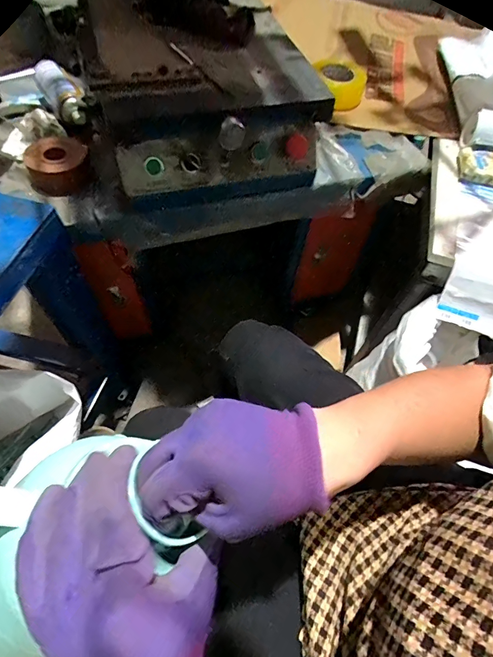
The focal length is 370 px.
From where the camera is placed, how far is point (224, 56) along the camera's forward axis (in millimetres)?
577

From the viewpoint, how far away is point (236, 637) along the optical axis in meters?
0.357

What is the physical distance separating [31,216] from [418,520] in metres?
0.597

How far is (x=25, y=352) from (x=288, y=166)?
2.598ft

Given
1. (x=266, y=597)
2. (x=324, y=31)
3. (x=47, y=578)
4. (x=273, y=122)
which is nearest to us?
(x=47, y=578)

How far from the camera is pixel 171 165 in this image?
608 millimetres

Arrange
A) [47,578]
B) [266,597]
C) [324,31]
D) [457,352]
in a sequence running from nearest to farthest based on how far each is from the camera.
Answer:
[47,578] < [266,597] < [457,352] < [324,31]

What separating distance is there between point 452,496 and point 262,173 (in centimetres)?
57.3

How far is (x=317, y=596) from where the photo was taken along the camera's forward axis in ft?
1.150

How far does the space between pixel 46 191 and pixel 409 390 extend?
64.5cm

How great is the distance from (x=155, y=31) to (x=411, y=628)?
82.0 centimetres

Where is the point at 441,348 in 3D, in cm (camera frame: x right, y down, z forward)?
(39.0, 4.0, 75.0)

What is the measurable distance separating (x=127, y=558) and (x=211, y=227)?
0.623 meters

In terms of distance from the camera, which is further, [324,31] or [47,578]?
[324,31]

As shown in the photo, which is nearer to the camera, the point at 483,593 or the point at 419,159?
the point at 483,593

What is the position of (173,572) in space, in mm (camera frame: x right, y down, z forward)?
(-45, 151, 232)

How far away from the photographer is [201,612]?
23.3cm

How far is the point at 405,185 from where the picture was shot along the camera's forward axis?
0.753 meters

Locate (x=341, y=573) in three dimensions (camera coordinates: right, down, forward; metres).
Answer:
(0.094, 0.240, 0.367)

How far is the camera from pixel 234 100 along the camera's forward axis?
0.551 m

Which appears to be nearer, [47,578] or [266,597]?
[47,578]

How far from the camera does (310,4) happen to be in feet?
3.187

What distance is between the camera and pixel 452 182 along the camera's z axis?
73.2cm
